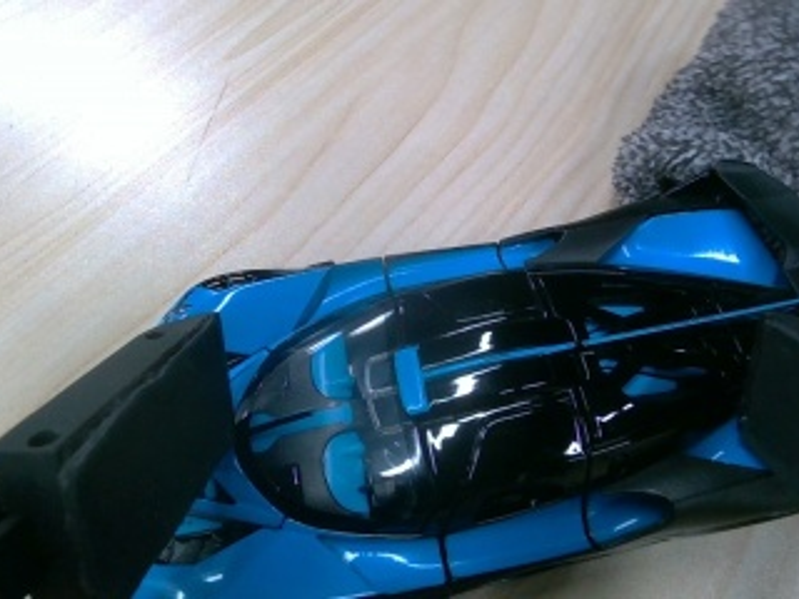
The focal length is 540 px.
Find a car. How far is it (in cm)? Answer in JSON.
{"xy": [488, 390], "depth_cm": 8.8}
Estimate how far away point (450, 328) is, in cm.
9.4
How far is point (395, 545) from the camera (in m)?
0.09
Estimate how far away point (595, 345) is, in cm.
9.3
